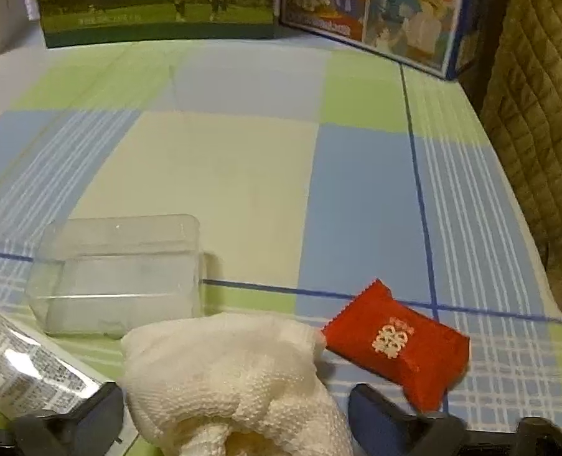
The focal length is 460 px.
Is distance camera to pixel (327, 204) smaller than 21 inches? Answer: Yes.
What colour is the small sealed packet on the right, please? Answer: Red
what is distance between the checked cloth at (249, 173) and pixel (328, 316)
(Unit: inches) Roughly is fine. Don't use digits. Answer: Five inches.
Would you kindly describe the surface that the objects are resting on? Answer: They are on a surface covered with a checked cloth in blue, green and cream.
Assess if the checked cloth at (249, 173) is at a larger distance from the camera than pixel (177, 217). Answer: Yes.
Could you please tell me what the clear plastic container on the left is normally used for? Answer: Holding or storing small items
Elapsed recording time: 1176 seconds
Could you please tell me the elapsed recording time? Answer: 1176 seconds
